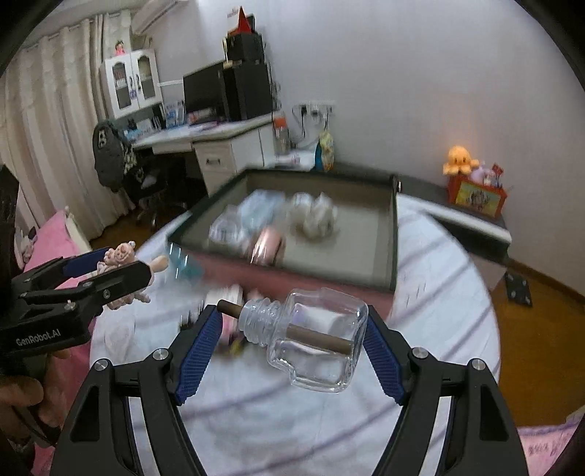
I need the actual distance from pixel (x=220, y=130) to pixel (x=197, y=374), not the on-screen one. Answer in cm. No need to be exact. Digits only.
122
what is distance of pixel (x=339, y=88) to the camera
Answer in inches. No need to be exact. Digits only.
41
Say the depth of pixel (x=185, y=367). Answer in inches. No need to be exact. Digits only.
3
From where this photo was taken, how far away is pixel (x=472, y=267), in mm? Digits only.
244
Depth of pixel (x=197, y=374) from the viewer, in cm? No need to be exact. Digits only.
8
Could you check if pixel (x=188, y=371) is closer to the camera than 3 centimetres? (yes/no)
No.
